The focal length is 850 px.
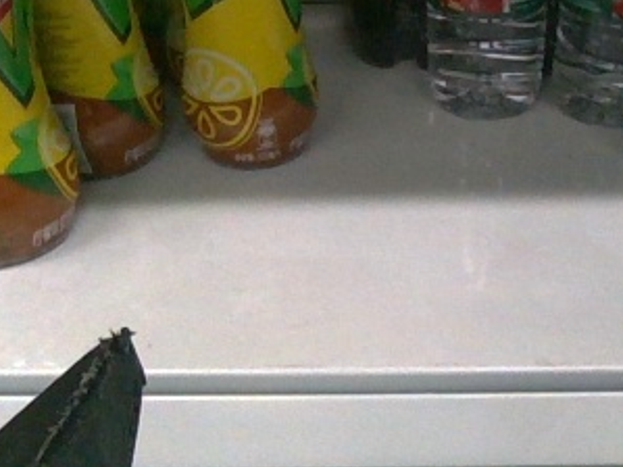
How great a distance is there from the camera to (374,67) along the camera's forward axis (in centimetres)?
52.0

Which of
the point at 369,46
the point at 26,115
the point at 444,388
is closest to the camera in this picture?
the point at 444,388

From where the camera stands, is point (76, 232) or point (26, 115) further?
point (76, 232)

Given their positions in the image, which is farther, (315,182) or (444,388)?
(315,182)

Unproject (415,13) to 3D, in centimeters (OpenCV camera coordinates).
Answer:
(6.1, -12.9, 48.2)

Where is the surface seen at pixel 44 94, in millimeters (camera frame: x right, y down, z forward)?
(-107, -56, 348)

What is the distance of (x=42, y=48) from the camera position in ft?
1.227

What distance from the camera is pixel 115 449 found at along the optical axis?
96 mm

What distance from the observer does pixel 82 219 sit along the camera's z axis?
0.390 meters

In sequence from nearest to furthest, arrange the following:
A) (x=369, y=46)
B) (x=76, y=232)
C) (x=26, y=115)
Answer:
1. (x=26, y=115)
2. (x=76, y=232)
3. (x=369, y=46)

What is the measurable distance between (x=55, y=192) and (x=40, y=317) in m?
0.053

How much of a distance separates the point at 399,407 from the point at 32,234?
6.57 inches

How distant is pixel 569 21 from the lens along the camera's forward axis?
1.406ft

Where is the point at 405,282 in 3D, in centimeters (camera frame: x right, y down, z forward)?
(3.8, 2.0, 34.1)

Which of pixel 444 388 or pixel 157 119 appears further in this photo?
pixel 157 119

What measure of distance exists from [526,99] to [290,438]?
0.806 feet

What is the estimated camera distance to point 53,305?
341mm

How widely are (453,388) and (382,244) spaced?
8.4 cm

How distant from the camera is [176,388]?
310 mm

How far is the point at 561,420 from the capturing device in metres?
0.293

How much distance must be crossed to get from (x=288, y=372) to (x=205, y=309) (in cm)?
4.9

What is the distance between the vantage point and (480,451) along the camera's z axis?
0.301 meters

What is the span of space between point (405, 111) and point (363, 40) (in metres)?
0.072
